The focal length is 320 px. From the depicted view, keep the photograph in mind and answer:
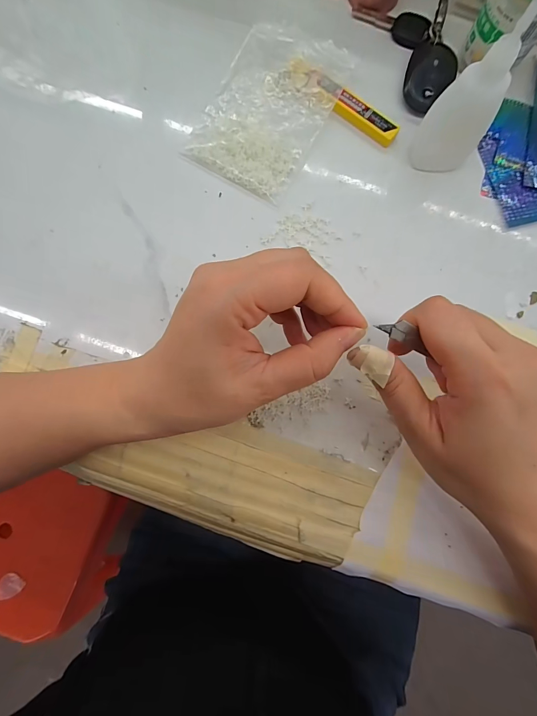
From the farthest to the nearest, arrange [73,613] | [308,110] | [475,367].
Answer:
[73,613] → [308,110] → [475,367]

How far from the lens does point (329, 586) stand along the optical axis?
372 mm

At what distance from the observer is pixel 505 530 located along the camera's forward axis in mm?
158

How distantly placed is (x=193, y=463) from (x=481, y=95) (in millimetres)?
298

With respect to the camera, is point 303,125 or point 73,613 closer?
point 303,125

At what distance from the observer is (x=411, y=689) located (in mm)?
918

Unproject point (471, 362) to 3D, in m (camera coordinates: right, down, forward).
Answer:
(0.089, 0.002, 0.141)

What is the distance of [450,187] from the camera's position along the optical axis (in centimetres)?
25.4

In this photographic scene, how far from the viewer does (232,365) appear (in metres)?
0.145

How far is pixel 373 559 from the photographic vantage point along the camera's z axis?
214mm

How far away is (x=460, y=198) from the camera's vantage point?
25.3 centimetres

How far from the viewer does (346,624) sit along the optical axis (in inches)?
13.86

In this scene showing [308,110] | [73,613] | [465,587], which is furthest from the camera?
[73,613]

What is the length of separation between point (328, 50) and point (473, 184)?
15.2 centimetres

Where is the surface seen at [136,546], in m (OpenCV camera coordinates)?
(-0.167, 0.239, 0.409)

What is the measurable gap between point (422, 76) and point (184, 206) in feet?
0.702

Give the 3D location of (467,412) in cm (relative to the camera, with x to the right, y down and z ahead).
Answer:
(9.0, 2.5, 14.5)

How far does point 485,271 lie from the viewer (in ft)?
0.798

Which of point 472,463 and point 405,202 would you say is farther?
point 405,202

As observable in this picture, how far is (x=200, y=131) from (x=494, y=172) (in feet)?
0.773

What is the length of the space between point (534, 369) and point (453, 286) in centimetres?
11.8

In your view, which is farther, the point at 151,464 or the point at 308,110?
the point at 308,110

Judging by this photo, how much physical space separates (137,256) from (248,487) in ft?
0.613
